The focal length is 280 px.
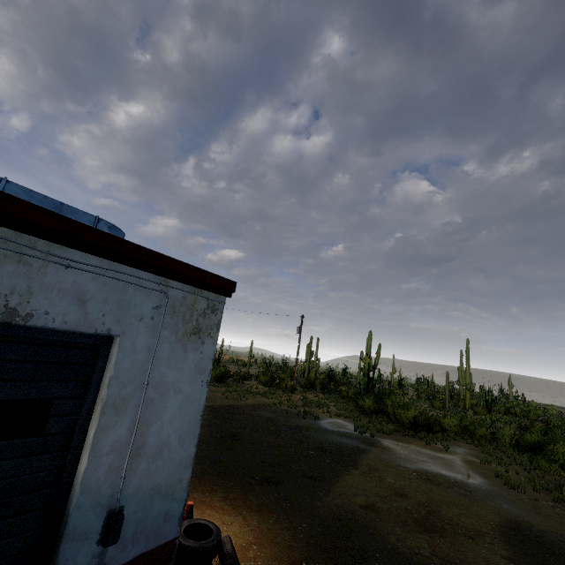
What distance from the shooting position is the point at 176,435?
3648 mm

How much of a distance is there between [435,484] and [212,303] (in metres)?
11.2

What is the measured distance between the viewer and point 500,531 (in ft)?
24.1

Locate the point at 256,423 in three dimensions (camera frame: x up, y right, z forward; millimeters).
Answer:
(-7231, -1337, 14508)

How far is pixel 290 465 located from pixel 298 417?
9101mm

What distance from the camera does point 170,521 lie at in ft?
11.7

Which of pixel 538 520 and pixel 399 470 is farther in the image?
pixel 399 470

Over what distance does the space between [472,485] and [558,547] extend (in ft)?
12.3

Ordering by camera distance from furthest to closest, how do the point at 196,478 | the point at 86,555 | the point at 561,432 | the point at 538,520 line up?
1. the point at 561,432
2. the point at 538,520
3. the point at 196,478
4. the point at 86,555

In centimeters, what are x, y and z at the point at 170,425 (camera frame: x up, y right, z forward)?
(-181, -142, 359)

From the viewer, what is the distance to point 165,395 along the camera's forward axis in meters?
3.55

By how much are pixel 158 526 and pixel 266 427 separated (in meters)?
11.2

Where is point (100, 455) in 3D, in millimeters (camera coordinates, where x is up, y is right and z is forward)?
(-1816, -1908, 2957)

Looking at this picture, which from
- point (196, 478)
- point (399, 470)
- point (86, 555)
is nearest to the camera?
point (86, 555)

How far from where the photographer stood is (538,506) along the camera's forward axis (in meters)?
9.67

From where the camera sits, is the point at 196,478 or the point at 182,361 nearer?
the point at 182,361

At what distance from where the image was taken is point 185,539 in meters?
3.83

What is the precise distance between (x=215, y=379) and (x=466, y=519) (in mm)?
21834

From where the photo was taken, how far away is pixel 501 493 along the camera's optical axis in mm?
10305

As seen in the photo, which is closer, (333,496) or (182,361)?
(182,361)

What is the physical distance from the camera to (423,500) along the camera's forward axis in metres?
8.56

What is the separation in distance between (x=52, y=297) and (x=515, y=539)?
11086 mm

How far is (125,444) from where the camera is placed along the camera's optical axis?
316 centimetres
